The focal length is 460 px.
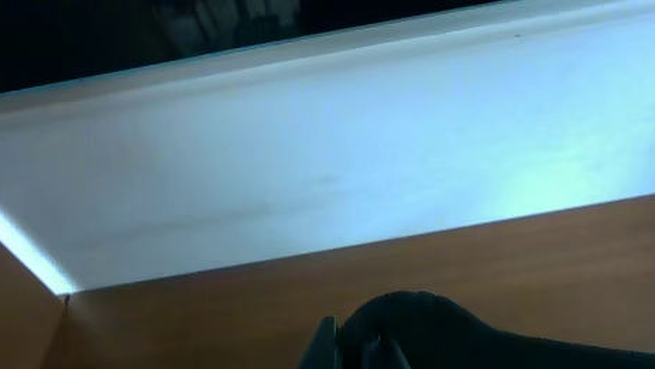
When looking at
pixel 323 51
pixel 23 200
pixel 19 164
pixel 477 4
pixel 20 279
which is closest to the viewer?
pixel 323 51

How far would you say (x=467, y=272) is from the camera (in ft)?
2.48

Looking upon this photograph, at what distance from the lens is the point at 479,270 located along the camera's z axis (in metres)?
0.75

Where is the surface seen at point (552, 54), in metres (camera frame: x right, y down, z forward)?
(0.304, -0.175, 0.595)

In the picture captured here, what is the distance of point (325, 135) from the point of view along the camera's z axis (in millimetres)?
665

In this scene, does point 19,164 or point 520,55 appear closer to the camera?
point 520,55

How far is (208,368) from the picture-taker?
2.371ft

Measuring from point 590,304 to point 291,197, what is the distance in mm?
491

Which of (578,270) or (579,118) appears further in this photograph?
(578,270)

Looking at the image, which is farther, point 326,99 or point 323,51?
point 326,99

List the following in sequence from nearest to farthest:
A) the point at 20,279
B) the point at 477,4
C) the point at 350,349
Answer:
1. the point at 350,349
2. the point at 477,4
3. the point at 20,279

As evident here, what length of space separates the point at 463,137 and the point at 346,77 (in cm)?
21.2

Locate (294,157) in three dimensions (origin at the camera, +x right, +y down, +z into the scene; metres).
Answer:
(-0.048, -0.040, 0.692)

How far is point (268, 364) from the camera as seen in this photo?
70.8 cm

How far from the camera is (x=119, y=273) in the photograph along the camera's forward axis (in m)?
0.85

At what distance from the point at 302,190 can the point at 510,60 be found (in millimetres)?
363

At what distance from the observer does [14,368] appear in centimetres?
73.3

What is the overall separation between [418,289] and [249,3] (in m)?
0.51

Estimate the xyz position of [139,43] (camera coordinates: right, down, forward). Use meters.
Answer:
(-0.260, -0.196, 0.648)

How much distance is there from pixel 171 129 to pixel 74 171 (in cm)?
16.9

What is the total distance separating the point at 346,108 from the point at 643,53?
1.371ft

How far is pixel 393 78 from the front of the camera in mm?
608

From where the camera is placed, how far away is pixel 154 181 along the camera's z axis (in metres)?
0.71
